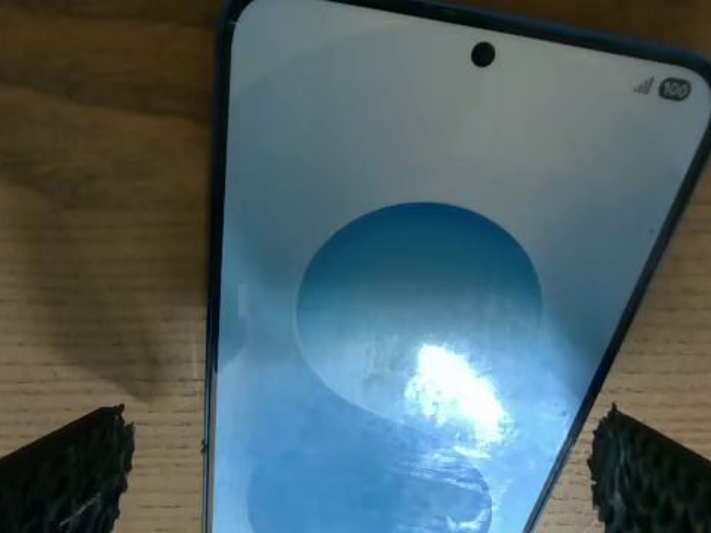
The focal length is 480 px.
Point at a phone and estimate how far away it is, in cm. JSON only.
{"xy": [461, 148], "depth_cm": 7.4}
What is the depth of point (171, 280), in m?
0.092
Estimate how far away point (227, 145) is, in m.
0.075
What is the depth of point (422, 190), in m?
0.077
